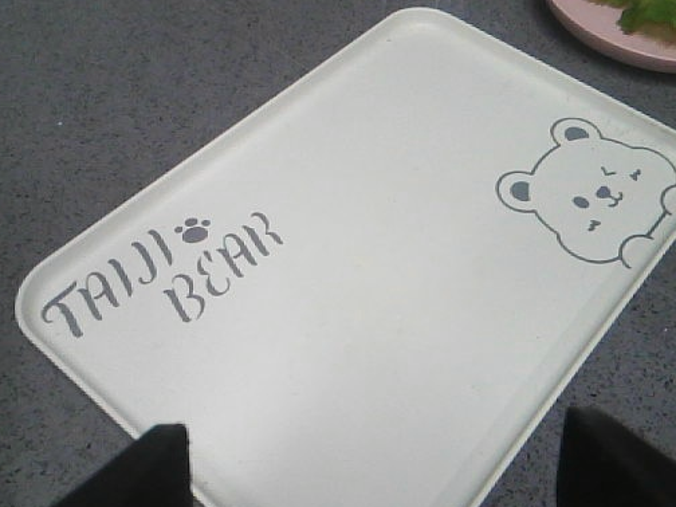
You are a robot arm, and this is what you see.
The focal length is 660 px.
<question>Pushed sideways the short way to the frame's border, which border does the bear drawing hit, left or right?</question>
<answer>Right</answer>
<question>Which way should the bear drawing slide to reach the nearer side edge of the photo, right or left?</question>
<answer>Right</answer>
